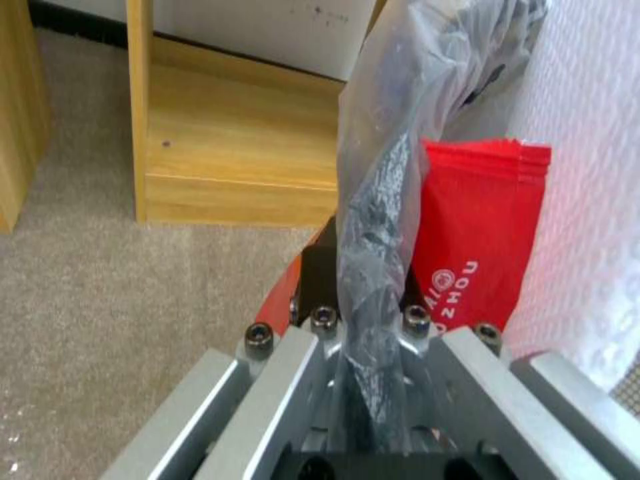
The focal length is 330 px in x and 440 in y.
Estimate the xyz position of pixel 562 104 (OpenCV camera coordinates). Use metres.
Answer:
(0.090, -0.038, 0.120)

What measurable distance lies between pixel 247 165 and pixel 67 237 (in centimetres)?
32.1

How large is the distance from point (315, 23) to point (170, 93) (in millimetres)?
493

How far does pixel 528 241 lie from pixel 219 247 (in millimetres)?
587

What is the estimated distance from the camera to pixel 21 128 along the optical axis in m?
0.534

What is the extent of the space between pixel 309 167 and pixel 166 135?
291 mm

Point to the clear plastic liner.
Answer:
(377, 219)

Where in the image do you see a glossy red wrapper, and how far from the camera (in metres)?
[476, 234], 0.125 metres

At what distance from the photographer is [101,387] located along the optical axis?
0.452 metres

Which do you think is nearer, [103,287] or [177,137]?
[103,287]

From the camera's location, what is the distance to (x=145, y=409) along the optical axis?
1.497 feet

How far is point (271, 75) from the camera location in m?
0.890

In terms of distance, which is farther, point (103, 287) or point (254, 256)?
point (254, 256)

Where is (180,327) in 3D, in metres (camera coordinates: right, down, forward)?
(-0.229, 0.109, 0.533)

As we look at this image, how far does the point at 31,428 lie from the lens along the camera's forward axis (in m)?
0.404

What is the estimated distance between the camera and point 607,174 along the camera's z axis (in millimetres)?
97

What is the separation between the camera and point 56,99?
2.287ft

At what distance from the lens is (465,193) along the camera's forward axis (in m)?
0.122
